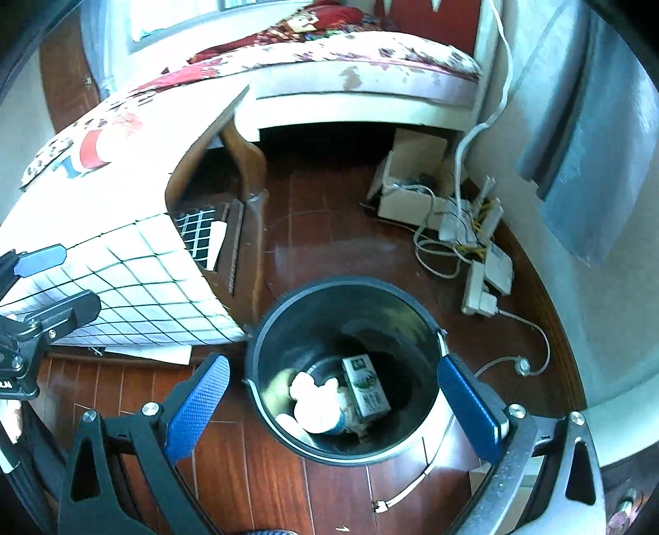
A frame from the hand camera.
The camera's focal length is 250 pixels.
Could you tell me how far apart pixel 271,495 and pixel 209,452 really are, in mm? A rough figure will do. Answer in a sentence.
Answer: Taking depth into account, pixel 271,495 and pixel 209,452 are 154 mm apart.
Is the camera more than 500 mm away from the carton at 365,387? (Y/N)
Answer: N
Pixel 450,359 is how far from the carton at 365,387, in mm? A rough figure will do. Answer in a sentence.
Answer: The straight-line distance between the carton at 365,387 and pixel 450,359 is 366 mm.
Depth estimate for pixel 461,433, please. In mm, please. A rough figure will do. Answer in a sentence.
Answer: From where the picture was taken, pixel 461,433 is about 409 mm away.
